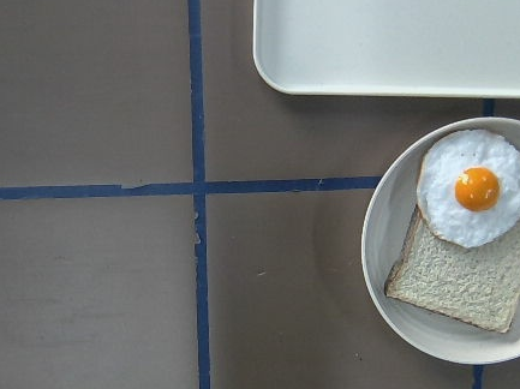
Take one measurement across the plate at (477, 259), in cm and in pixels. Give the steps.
True size ≈ 19.7 cm
Opposite edges: (477, 119), (477, 363)
Size in pixels = 363 − 119 = 244 px
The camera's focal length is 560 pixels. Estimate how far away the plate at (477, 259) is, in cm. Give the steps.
Distance = focal length × true size / size in pixels = 560 × 19.7 / 244 = 45.2 cm
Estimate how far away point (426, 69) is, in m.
0.453
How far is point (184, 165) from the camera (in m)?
0.461
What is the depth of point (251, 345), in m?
0.483
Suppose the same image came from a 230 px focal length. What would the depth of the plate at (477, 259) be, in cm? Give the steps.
Distance = focal length × true size / size in pixels = 230 × 19.7 / 244 = 18.6 cm
